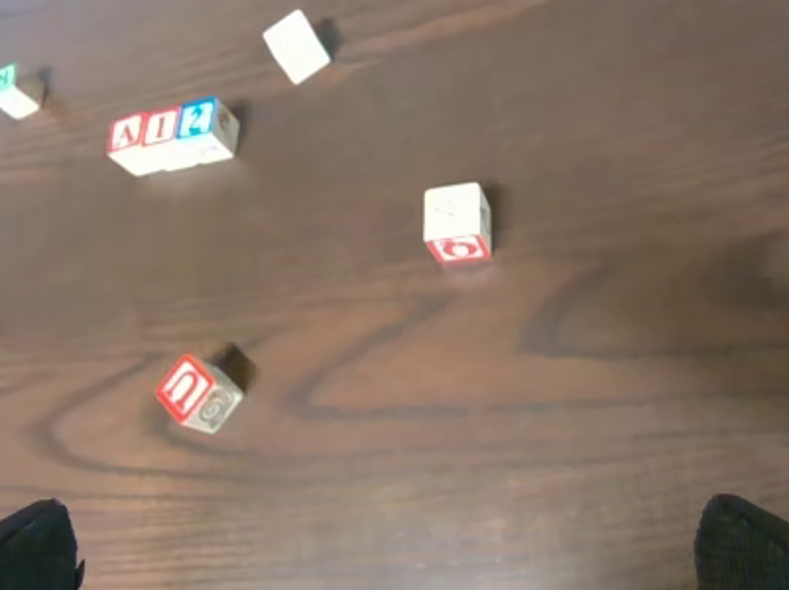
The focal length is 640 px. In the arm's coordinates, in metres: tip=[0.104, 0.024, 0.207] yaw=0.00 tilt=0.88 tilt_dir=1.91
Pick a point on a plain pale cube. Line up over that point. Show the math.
Plain pale cube: pixel (292, 40)
Going straight down, the gripper lands at: (564, 566)
Offset right in the picture: about -0.138 m
Offset up in the picture: about 0.327 m
Picture right, in the arm's axes = (cos(yaw), sin(yaw)) = (cos(0.00), sin(0.00)) = (1.000, 0.000)
Picture up, in the arm's axes = (-sin(yaw), cos(yaw)) = (0.000, 1.000)
Move = offset right * picture right + offset up * picture up = -0.138 * (1.000, 0.000) + 0.327 * (0.000, 1.000) = (-0.138, 0.327) m
New position = tip + move = (0.104, 0.024) + (-0.138, 0.327) = (-0.034, 0.351) m
Distance to move = sqrt((-0.138)^2 + 0.327^2) = 0.355 m
Lined up before the move (within 0.02 m)? 0.355 >= 0.02, so no
